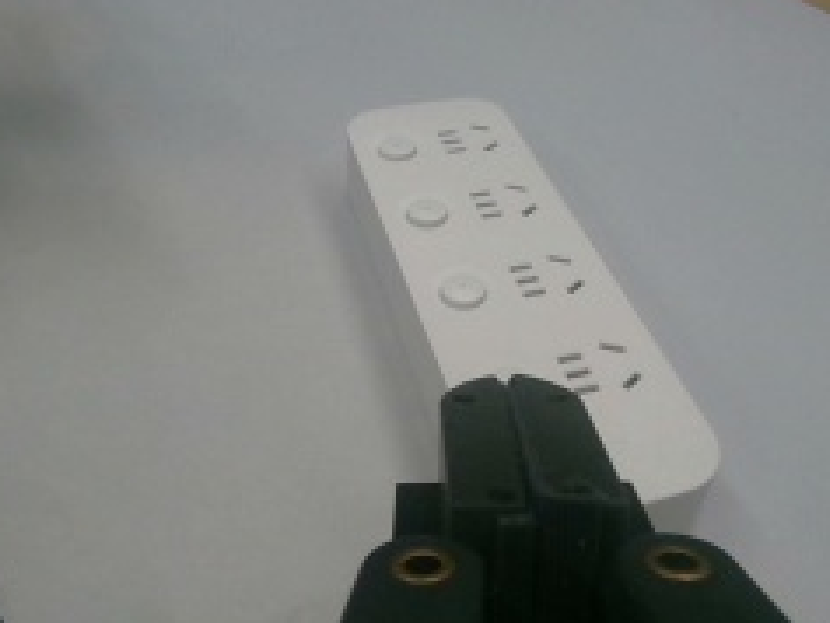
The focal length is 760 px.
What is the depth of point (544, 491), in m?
0.074
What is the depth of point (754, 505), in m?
0.233
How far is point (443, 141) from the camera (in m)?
0.300
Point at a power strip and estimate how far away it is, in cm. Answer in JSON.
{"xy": [509, 299], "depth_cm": 24.3}
